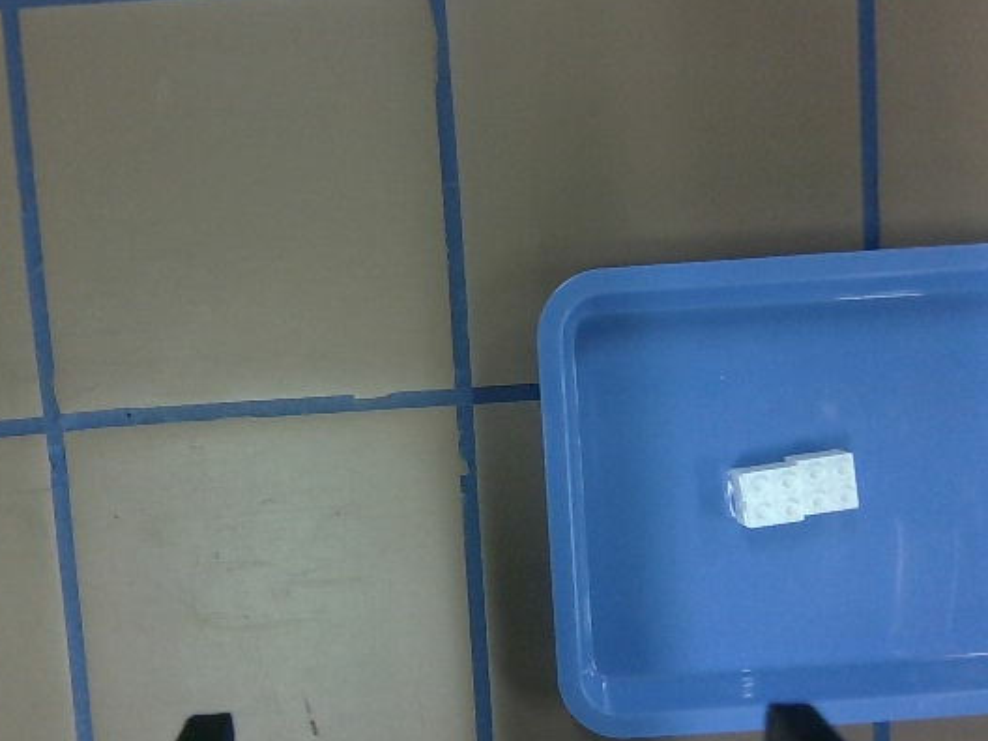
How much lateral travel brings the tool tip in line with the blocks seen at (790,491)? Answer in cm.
For the blocks seen at (790,491): 19.1 centimeters to the right.

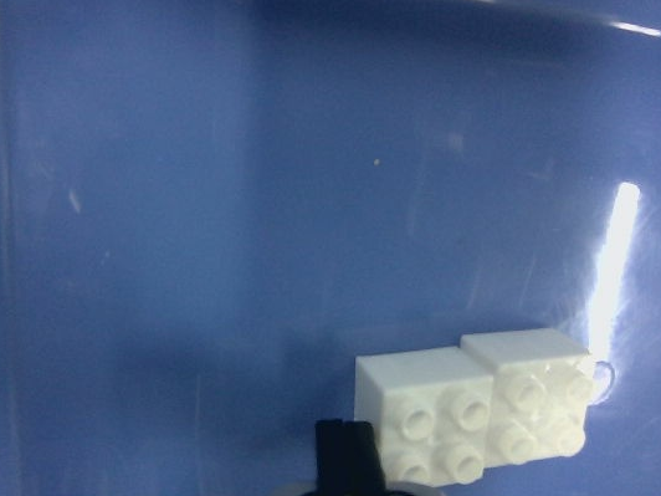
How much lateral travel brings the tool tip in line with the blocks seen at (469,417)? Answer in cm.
For the blocks seen at (469,417): 3.3 centimeters to the right.

